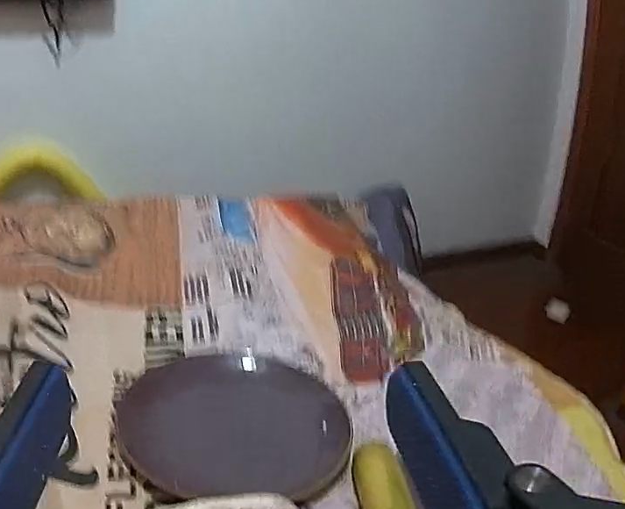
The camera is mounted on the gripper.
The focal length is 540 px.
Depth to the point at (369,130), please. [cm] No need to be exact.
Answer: Around 178 cm.
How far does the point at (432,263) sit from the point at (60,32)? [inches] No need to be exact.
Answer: Around 63 in.
